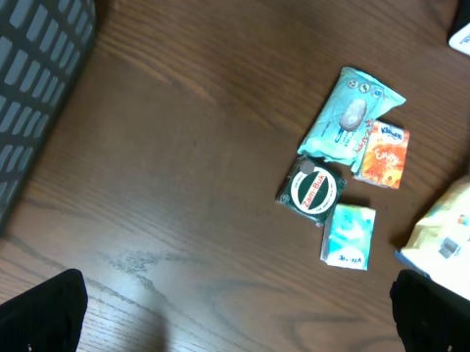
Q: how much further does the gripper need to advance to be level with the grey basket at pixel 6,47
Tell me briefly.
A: Still 15.3 centimetres.
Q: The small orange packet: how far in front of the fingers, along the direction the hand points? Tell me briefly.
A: Around 27.4 centimetres forward.
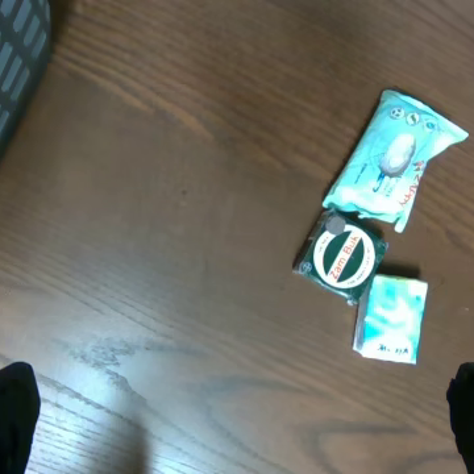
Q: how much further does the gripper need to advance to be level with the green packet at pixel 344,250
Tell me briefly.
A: Still 26.4 centimetres.
